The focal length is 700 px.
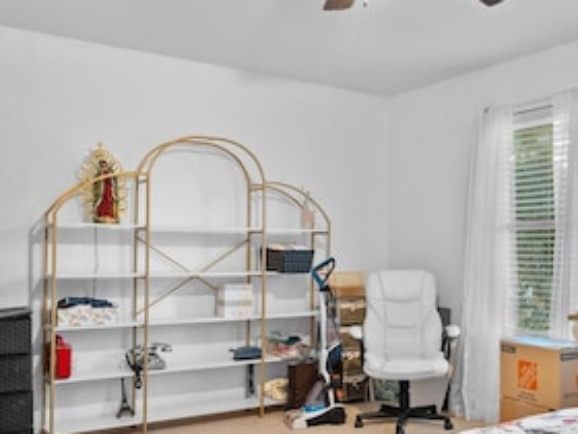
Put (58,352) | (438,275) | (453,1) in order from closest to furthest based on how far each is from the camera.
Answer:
(453,1) < (58,352) < (438,275)

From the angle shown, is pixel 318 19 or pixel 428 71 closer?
pixel 318 19

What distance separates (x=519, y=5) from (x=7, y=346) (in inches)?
139

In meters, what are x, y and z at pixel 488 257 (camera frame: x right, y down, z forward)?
(1.44, 0.29, 4.88)

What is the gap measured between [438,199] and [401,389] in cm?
168

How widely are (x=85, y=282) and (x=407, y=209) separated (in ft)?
8.46

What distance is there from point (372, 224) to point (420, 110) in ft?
3.50

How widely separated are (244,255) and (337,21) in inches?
79.2

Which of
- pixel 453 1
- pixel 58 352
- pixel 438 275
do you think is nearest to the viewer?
pixel 453 1

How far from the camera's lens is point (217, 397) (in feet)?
17.5

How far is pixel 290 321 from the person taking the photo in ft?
18.7

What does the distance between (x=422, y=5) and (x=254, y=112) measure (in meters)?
2.00

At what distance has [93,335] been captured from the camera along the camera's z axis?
4.97 metres

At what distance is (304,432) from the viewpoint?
186 inches

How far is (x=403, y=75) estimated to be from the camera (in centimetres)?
549

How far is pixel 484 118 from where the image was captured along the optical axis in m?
4.99

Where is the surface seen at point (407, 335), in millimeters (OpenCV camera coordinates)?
(859, 858, 4930)

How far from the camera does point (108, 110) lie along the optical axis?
5.14 metres

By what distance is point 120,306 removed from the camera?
507cm

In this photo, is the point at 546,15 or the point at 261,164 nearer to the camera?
the point at 546,15

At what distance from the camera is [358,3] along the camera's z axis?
13.0 ft

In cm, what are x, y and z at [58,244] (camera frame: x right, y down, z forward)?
(-146, 19, 494)

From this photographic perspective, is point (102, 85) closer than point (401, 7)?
No
